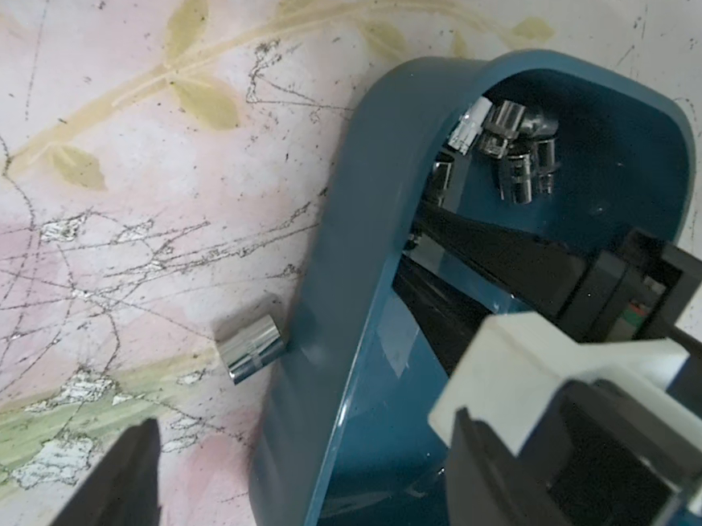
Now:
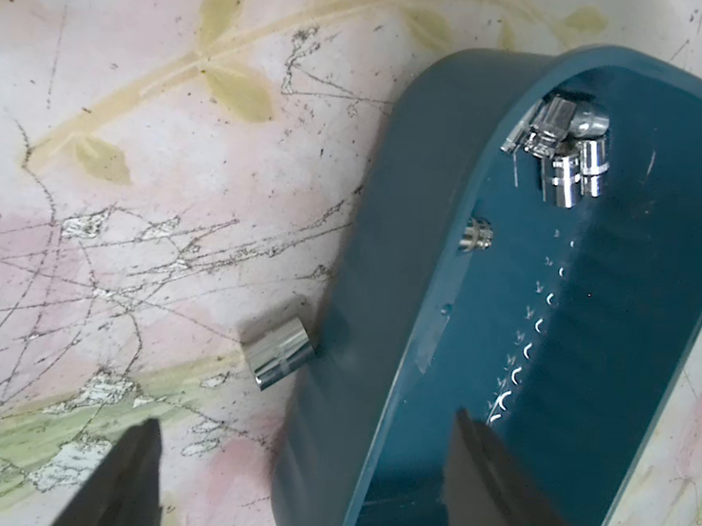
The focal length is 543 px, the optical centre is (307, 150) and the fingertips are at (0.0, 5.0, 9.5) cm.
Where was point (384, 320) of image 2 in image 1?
[345, 313]
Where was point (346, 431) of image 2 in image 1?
[313, 424]
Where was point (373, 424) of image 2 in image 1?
[333, 416]
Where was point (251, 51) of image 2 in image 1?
[216, 63]
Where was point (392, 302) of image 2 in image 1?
[352, 295]
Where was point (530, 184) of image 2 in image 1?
[488, 182]
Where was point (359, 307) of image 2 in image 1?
[324, 303]
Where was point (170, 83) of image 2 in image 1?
[140, 95]
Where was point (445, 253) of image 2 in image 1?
[395, 246]
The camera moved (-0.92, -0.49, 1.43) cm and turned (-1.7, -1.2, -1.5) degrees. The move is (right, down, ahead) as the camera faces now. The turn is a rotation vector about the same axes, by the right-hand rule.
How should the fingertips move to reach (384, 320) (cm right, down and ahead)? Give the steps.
Same point in image 1: (345, 313)
Lens distortion: small
Corrected for the turn = (345, 313) rotated by (1.7, 1.2, 1.5) degrees = (352, 297)
Disparity in x = 352 - 384 = -32 px
Pixels from centre = 352 - 307 = 45 px
Depth = (focal length × move right - pixels from centre × move ahead) / disparity = (543 × (-0.92) - 45 × 1.43) / (-32) = (-499.56 - 64.35) / (-32) = -563.91 / (-32) = 17.6 cm
Right of the camera ≈ 2.5 cm
Down from the camera ≈ 5.2 cm
From the fingertips = (right, down, depth) - fingertips = (2.5, 5.2, 17.6) - (0.0, 5.0, 9.5) = (2.5, 0.2, 8.1) cm
Is that point where the fingertips would close? no
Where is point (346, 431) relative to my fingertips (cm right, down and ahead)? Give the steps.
Same point in image 1: (313, 424)
Lens distortion: small
Corrected for the turn = (313, 424) rotated by (1.7, 1.2, 1.5) degrees = (317, 404)
Disparity in x = 317 - 346 = -29 px
Pixels from centre = 317 - 307 = 10 px
Depth = (focal length × move right - pixels from centre × move ahead) / disparity = (543 × (-0.92) - 10 × 1.43) / (-29) = (-499.56 - 14.3) / (-29) = -513.86 / (-29) = 17.7 cm
Right of the camera ≈ 1.3 cm
Down from the camera ≈ 8.6 cm
From the fingertips = (right, down, depth) - fingertips = (1.3, 8.6, 17.7) - (0.0, 5.0, 9.5) = (1.3, 3.6, 8.2) cm
Is that point where the fingertips would close? no
